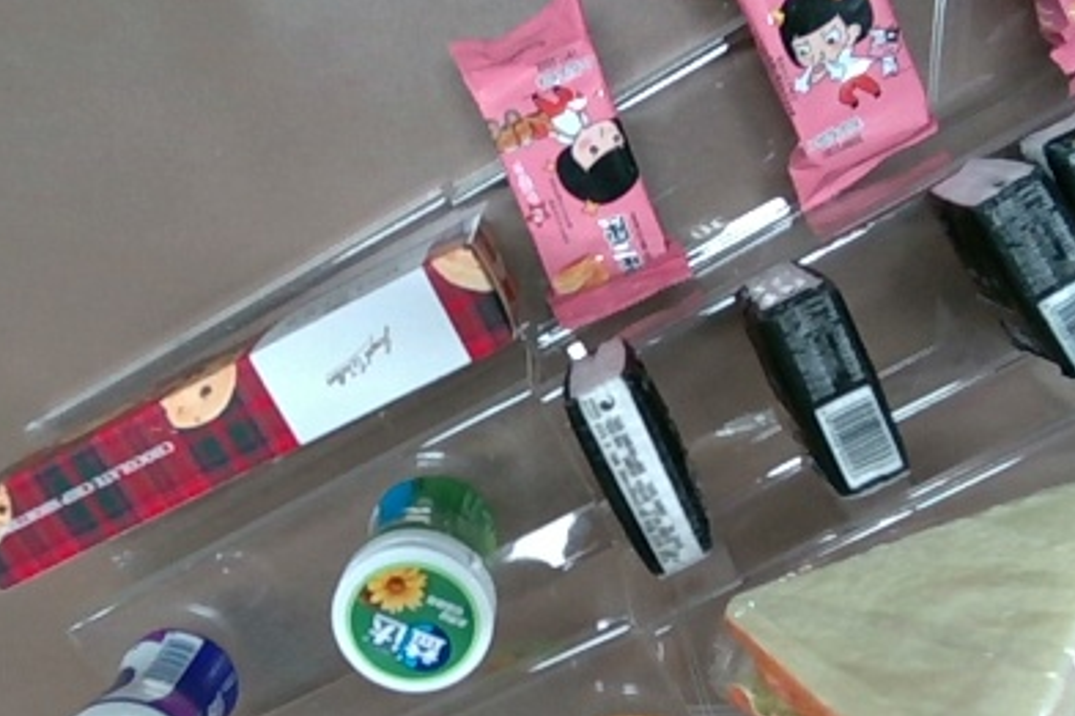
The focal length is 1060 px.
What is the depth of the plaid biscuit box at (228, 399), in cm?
39.5
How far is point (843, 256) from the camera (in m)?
0.441
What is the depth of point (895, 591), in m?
0.330
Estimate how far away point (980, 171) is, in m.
0.357
